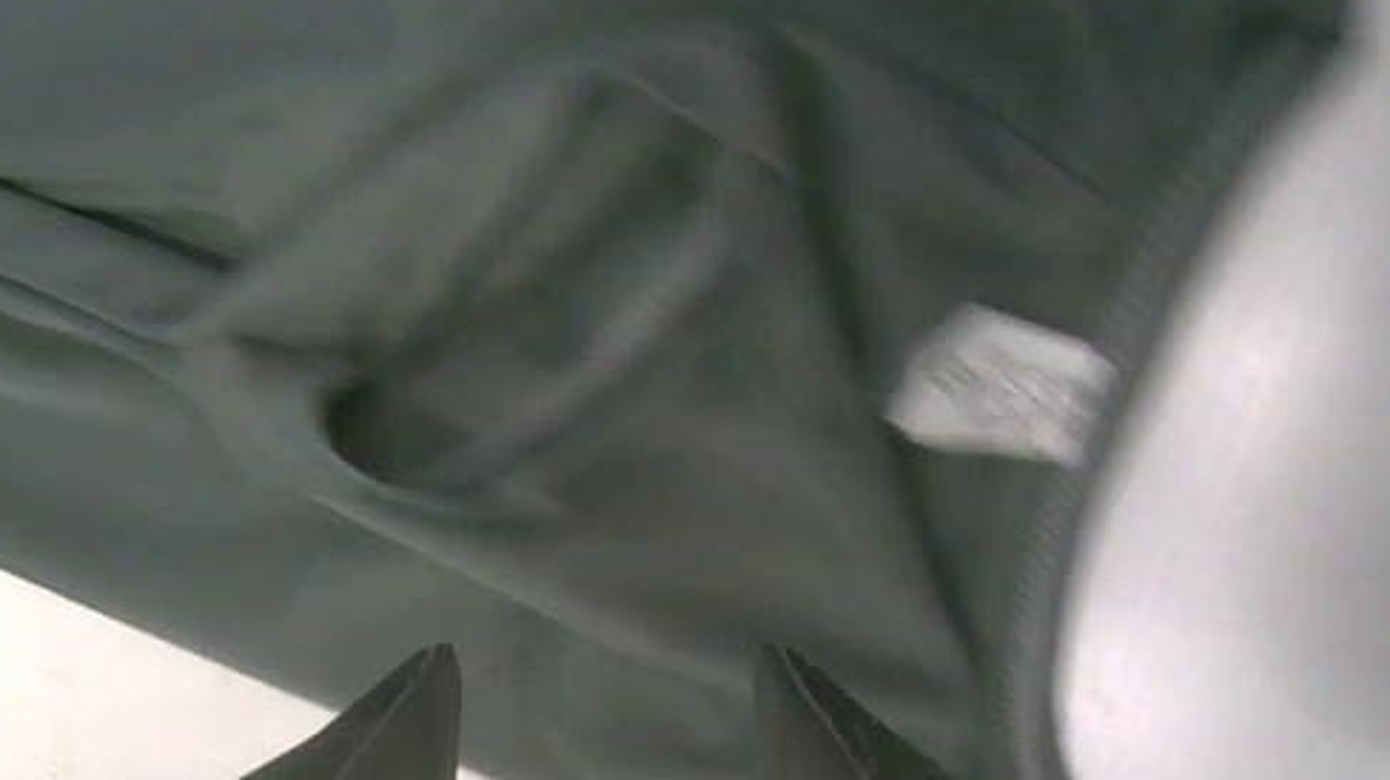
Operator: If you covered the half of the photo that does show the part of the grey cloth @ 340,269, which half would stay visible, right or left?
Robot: right
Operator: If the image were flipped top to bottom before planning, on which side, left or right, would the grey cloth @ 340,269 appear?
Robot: left
